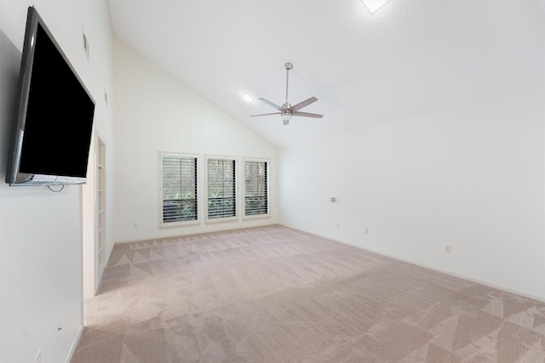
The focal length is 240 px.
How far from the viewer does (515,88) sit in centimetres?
314

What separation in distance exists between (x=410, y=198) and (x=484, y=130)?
147cm

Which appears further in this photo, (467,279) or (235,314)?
(467,279)

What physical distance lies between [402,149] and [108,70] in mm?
5715

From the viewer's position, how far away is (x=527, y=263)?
3.05 m

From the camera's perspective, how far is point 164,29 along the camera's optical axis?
446 centimetres

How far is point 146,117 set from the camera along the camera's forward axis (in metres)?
5.71

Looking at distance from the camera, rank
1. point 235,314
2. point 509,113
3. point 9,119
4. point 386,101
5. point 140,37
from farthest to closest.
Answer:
point 140,37
point 386,101
point 509,113
point 235,314
point 9,119

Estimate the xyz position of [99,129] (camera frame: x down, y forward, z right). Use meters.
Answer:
(-0.74, 3.41, -2.46)

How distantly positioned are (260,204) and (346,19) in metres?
5.52

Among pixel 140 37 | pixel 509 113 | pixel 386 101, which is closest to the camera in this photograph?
pixel 509 113

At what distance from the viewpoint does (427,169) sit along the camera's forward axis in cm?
406

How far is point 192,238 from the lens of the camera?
591cm

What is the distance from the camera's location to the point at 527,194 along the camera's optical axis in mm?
3057

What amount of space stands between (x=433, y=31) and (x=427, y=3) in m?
0.36

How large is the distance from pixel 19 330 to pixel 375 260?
14.8ft

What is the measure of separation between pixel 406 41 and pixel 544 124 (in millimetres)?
1968

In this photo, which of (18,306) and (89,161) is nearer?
(18,306)

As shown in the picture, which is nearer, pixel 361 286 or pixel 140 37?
pixel 361 286

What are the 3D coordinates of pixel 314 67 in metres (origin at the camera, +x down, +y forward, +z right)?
(-1.82, 3.83, 0.67)

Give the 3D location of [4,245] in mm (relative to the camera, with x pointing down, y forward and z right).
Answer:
(283, 1062, -1186)

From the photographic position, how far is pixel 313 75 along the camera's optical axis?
3994mm

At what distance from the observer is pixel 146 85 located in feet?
18.8
